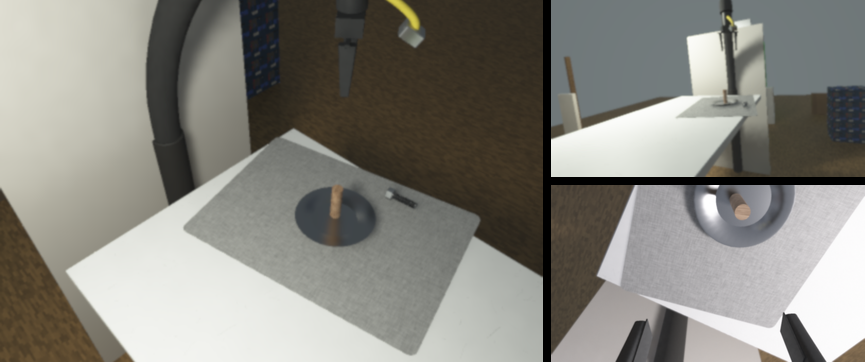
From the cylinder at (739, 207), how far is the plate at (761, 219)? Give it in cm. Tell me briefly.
About 10.7cm.
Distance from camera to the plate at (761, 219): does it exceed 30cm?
Yes
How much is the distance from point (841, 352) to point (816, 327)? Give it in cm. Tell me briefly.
Straight line: 13.6cm.
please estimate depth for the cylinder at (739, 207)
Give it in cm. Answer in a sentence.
I'd estimate 31.7cm.
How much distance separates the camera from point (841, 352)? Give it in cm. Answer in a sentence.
Point (841, 352) sits about 61.2cm away.
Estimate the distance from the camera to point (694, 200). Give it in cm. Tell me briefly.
Around 37.9cm.
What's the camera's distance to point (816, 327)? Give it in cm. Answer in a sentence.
It's roughly 56.2cm from the lens.
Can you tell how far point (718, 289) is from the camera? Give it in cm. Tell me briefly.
Estimated at 49.6cm.
